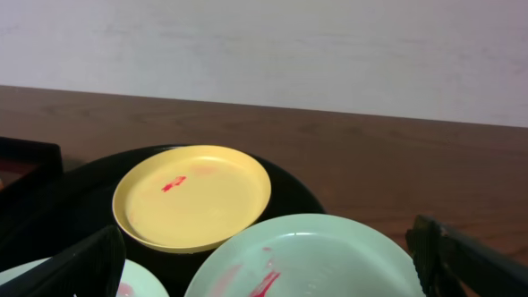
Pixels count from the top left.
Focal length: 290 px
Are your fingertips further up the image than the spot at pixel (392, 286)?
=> Yes.
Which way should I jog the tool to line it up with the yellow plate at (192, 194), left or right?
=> Left.
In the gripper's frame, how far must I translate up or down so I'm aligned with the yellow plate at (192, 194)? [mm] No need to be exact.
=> Down by 146 mm.
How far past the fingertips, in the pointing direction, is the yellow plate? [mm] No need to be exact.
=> About 232 mm.
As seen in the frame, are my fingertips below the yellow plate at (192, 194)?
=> Yes.
